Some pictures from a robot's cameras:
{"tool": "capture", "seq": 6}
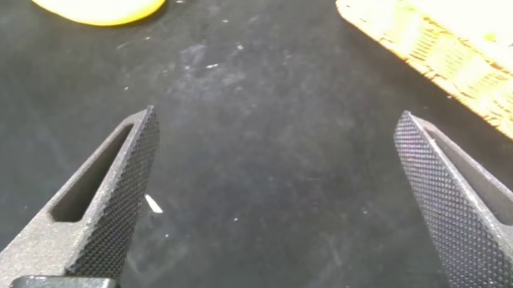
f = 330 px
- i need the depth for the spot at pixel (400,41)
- Around 12.1 in
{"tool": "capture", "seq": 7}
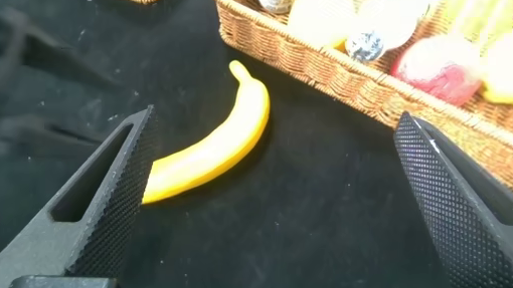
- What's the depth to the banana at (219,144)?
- Around 11.6 in
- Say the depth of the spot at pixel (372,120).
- Around 12.8 in
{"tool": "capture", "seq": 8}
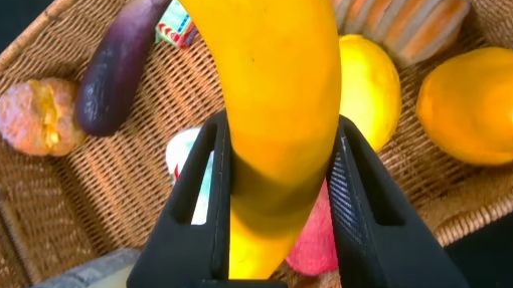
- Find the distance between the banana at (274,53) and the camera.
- Around 3.1 in
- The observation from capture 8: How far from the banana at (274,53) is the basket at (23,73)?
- Around 12.4 in
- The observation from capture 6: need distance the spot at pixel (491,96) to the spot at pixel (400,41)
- Around 3.5 in
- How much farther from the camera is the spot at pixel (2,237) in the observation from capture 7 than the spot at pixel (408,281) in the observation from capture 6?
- 2.1 in
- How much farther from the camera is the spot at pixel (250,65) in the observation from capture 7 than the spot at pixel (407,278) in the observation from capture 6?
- 4.1 in
